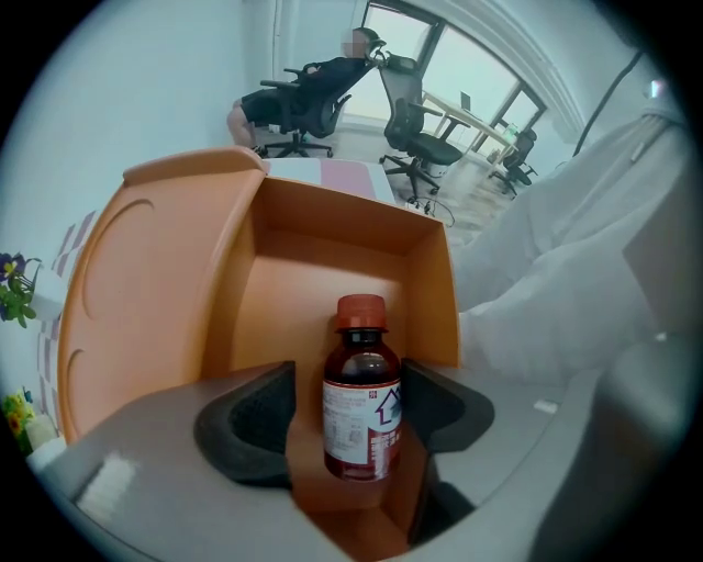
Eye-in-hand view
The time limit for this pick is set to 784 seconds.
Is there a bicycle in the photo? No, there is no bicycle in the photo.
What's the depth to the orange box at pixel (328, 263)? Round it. 14 centimetres.
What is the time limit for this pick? 784 seconds
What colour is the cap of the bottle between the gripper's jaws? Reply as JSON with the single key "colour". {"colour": "red"}
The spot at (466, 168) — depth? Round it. 195 centimetres.
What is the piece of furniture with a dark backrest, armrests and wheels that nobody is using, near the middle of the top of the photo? An office chair
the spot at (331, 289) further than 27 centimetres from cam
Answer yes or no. No.
